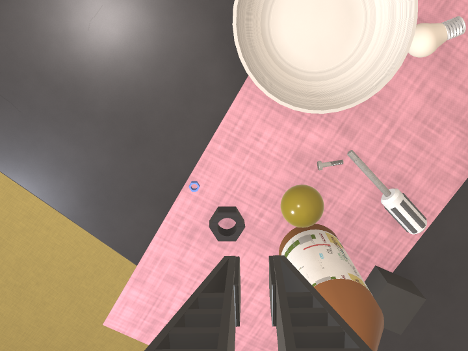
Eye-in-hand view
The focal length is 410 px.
The lateral shift required before the jaws line up with the screwdriver is 0.14 meters to the right.
From the end effector fingertips to the bolt it is 0.29 meters.
The left/right gap between the gripper fingers and the bottle measures 0.07 meters to the right.
For the arm to point straight at the bulb, its up/down shift in the gripper's own frame is 0.09 meters up.
The arm's lateral step to align the jaws with the bulb is 0.16 meters to the right.
For the bowl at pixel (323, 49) versus the ball, the item nearer the tool tip is the ball.
